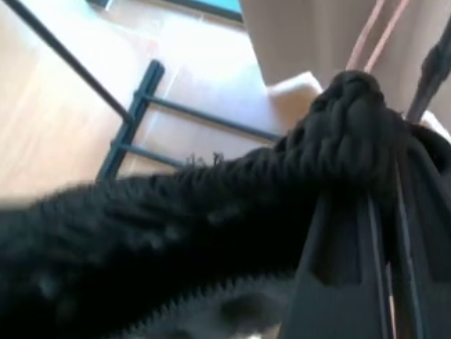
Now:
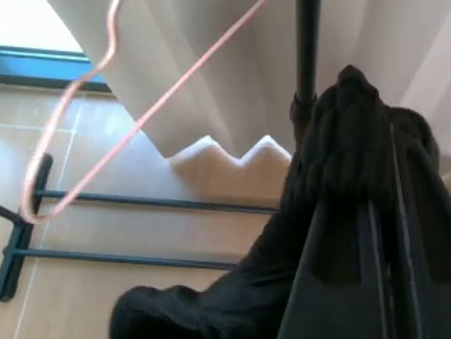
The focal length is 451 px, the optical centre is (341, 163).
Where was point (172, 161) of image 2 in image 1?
[271, 90]
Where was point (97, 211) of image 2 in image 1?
[194, 125]
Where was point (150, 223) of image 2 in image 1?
[238, 147]
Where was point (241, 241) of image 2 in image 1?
hidden
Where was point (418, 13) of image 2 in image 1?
out of view
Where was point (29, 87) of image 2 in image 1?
out of view
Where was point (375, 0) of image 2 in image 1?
out of view
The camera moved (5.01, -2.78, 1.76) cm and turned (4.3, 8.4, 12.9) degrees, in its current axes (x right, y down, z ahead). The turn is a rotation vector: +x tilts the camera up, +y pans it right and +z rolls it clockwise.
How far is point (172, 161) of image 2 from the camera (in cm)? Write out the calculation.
Match in image 1: (271, 90)
Lens distortion: small
With the camera's turn undone = (271, 90) rotated by (-4.3, -8.4, -12.9) degrees = (191, 148)
Disparity in x = 191 - 172 = 19 px
Pixels from centre = 191 - 341 = -150 px
Depth = (focal length * move right - pixels from centre * move ahead) / disparity = (451 * 5.01 - (-150) * 1.76) / 19 = (2259.51 - (-264)) / 19 = 2523.51 / 19 = 132.8 cm
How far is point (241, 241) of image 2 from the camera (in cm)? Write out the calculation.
Match in image 1: hidden, so can't triangulate
Depth: about 126.8 cm
